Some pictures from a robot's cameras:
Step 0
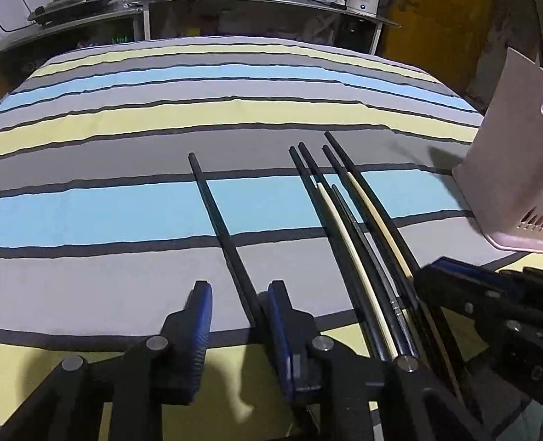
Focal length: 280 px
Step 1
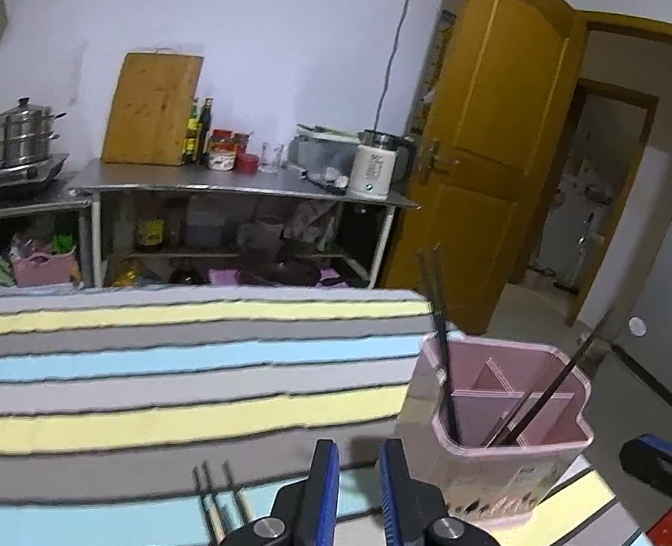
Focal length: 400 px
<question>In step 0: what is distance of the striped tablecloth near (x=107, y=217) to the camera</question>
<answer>5.6 inches.</answer>
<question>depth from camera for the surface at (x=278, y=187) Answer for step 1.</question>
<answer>50.4 inches.</answer>
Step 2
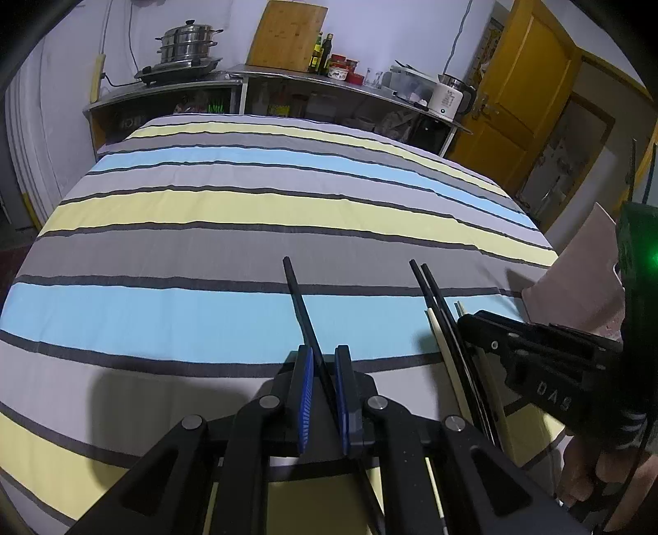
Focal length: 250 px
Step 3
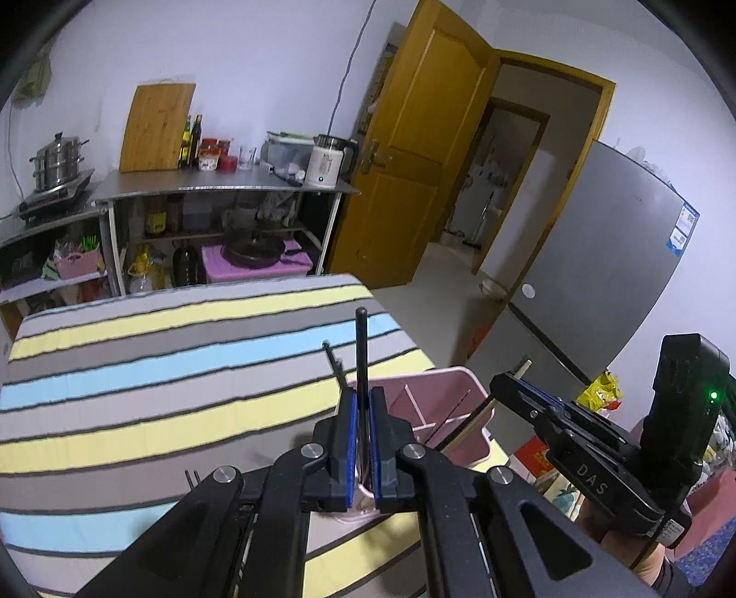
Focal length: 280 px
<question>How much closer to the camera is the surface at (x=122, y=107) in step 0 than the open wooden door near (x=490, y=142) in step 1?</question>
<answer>54.0 inches.</answer>
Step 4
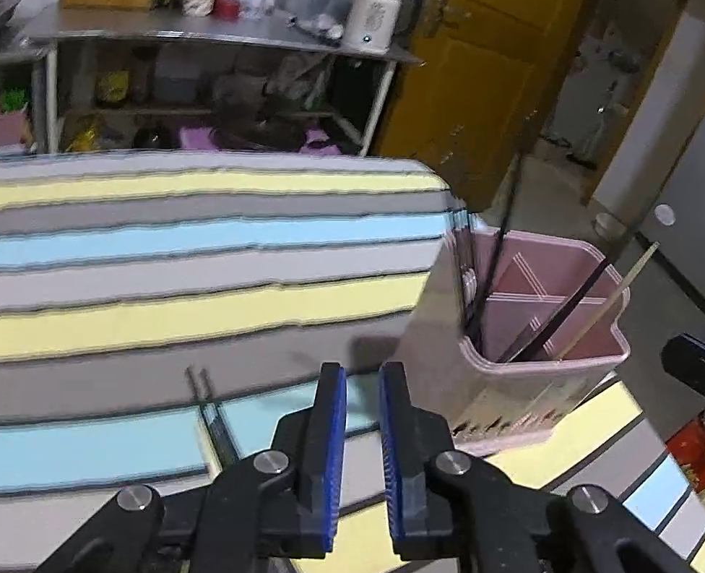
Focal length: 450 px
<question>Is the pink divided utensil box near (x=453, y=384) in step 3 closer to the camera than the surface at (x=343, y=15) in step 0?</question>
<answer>Yes.</answer>
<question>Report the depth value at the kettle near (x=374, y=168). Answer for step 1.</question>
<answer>52.4 inches.</answer>
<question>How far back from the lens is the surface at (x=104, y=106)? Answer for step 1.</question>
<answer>48.7 inches.</answer>
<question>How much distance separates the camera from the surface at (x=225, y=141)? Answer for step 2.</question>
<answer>10.1 inches.</answer>
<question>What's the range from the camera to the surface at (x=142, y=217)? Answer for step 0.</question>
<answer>5.7 inches.</answer>
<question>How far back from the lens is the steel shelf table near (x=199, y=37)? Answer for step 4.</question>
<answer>37.0 inches.</answer>
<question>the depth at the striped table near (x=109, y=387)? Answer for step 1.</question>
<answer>13.7 inches.</answer>
